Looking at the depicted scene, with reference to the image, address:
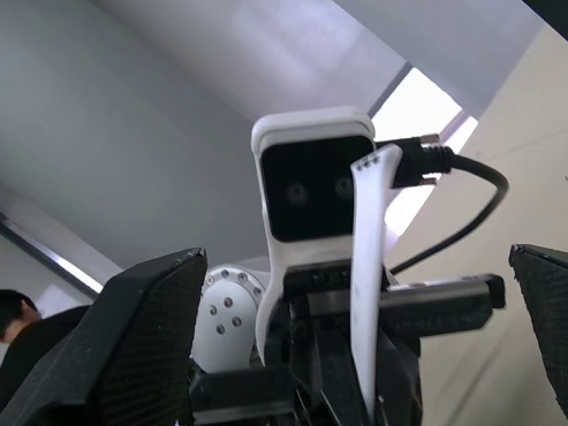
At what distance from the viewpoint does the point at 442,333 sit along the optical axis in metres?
0.157

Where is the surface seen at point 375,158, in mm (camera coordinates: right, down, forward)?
(21, -13, 105)

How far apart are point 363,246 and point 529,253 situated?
0.037m

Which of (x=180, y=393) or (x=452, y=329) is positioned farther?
(x=452, y=329)

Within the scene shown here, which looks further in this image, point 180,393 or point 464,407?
point 464,407

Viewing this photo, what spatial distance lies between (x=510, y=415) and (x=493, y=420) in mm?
13

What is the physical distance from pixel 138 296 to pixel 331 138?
115 mm

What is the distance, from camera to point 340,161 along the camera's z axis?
0.174 metres

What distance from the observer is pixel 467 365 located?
0.309 metres

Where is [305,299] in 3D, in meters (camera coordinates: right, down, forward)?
(0.008, 0.032, 0.164)

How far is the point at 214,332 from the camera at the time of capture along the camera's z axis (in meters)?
0.259

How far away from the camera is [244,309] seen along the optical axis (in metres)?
0.252

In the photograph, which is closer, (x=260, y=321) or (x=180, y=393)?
(x=180, y=393)

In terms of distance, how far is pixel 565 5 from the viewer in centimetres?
15.1

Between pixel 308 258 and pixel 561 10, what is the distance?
13.1 centimetres

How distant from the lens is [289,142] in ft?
0.560

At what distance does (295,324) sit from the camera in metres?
0.159

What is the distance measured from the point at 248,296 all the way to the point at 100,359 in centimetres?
19.5

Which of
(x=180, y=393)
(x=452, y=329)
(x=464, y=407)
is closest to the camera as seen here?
(x=180, y=393)

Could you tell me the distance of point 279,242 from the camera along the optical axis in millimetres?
187

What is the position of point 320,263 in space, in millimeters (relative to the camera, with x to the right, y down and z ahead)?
(15, 20, 182)

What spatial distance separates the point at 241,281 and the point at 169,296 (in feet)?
0.588

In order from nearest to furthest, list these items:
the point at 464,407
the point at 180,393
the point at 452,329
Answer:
the point at 180,393, the point at 452,329, the point at 464,407
